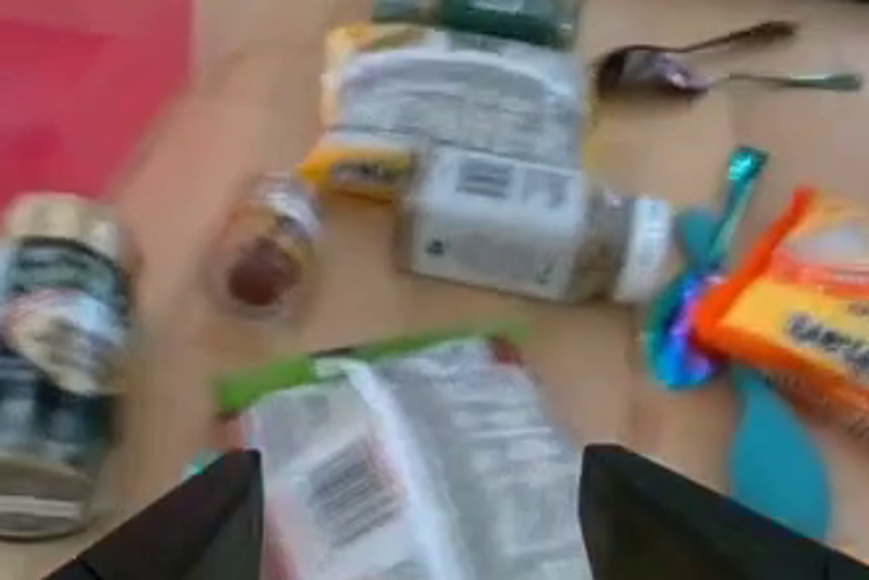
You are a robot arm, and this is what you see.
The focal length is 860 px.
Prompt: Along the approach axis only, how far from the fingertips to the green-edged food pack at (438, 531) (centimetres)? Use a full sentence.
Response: Measured along the approach axis, the fingertips are short of the green-edged food pack at (438, 531) by 11 cm.

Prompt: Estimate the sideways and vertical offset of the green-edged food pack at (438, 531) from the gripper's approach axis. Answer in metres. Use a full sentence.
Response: To line the gripper up with the green-edged food pack at (438, 531) in its own frame, it should move 0.02 m right and 0.08 m down.

